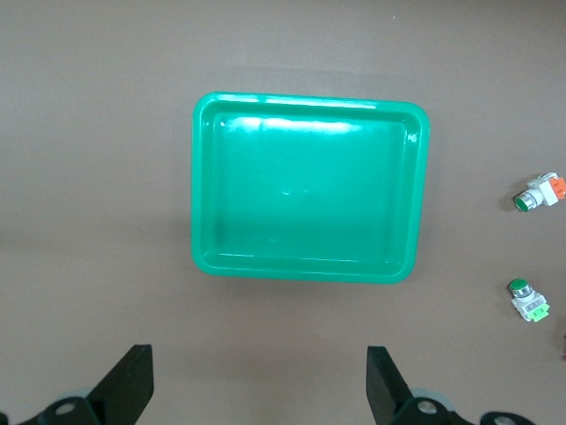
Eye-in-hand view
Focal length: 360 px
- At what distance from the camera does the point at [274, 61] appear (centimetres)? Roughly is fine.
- From the viewpoint of this photo, the point at [274, 61] is 52 centimeters away.
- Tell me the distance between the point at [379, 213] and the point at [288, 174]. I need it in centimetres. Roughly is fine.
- The direct distance between the point at [379, 213] and the point at [288, 174] works out to 15 centimeters.
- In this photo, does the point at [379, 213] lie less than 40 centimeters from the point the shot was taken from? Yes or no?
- no
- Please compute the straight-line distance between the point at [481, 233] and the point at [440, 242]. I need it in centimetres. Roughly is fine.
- distance from the point at [481, 233] to the point at [440, 242] is roughly 7 centimeters
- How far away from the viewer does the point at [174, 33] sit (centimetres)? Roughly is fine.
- In this image, the depth of the point at [174, 33] is roughly 52 centimeters.
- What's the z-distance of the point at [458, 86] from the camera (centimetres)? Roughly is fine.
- Measured from the camera, the point at [458, 86] is 53 centimeters away.
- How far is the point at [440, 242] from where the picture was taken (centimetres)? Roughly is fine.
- Relative to the camera, the point at [440, 242] sits at a depth of 56 centimeters.
